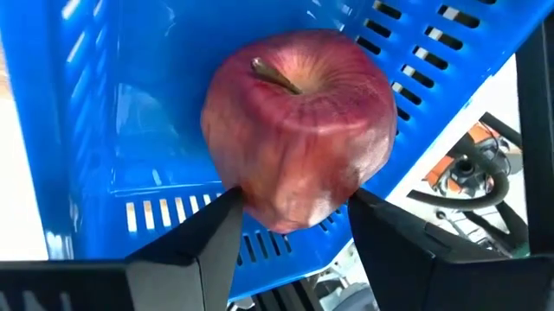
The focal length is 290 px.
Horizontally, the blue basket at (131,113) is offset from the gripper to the left.
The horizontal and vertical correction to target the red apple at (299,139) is 3 mm to the left and 29 mm up.
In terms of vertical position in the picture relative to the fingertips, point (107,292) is further down.
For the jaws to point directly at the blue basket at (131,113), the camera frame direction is up.
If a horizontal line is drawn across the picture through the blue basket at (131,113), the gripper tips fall below it.
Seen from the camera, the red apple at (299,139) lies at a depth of 88 mm.
